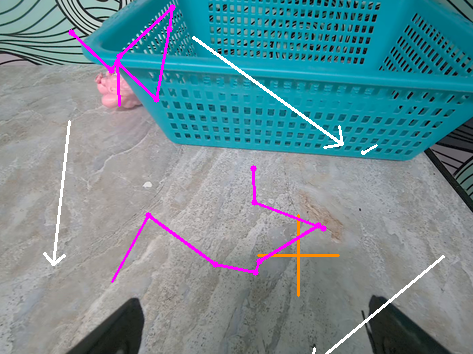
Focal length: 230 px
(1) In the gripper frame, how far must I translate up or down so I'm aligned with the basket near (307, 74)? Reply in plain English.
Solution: In the gripper's frame, the basket near (307, 74) sits relative to its pointing line, up or down, at 7.8 cm up.
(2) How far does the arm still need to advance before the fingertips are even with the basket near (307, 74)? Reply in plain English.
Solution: In the gripper's forward direction, the gap from the tips to the basket near (307, 74) measures 11.0 cm.
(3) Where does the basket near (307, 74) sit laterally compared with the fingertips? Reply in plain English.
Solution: Taken left-right from the claw, the basket near (307, 74) is located 4.0 cm to the right.
